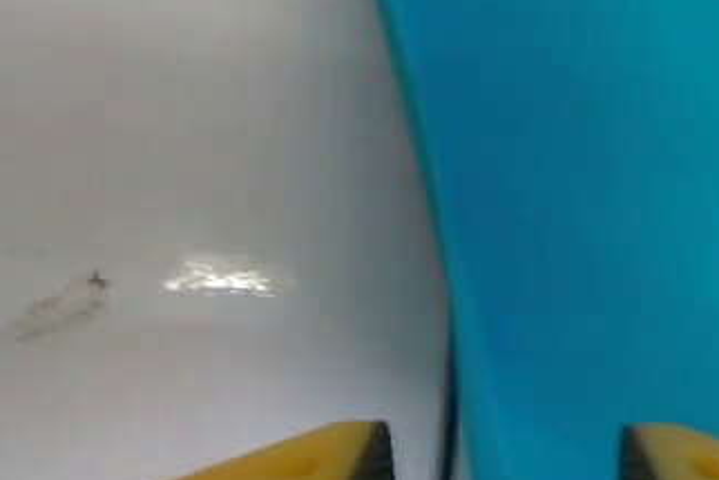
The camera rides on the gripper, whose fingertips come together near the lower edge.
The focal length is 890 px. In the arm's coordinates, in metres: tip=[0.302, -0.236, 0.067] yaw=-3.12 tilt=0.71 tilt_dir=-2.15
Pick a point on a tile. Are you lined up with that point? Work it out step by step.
Tile: pixel (123, 242)
Where the gripper would land, going straight down: (343, 379)
Offset right in the picture ≈ -0.036 m
Offset up in the picture ≈ 0.023 m
Picture right, in the arm's axes = (cos(yaw), sin(yaw)) = (cos(-3.12), sin(-3.12)) = (-1.000, -0.022)
Picture up, in the arm's axes = (-sin(yaw), cos(yaw)) = (0.022, -1.000)
Move = offset right × picture right + offset up × picture up = -0.036 × (-1.000, -0.022) + 0.023 × (0.022, -1.000) = (0.037, -0.022) m
Target = tip + move = (0.302, -0.236) + (0.037, -0.022) = (0.339, -0.258) m
Length of the move = √(0.037² + (-0.022)²) = 0.043 m
Lined up (within 0.02 m)? 0.043 ≥ 0.02, so no
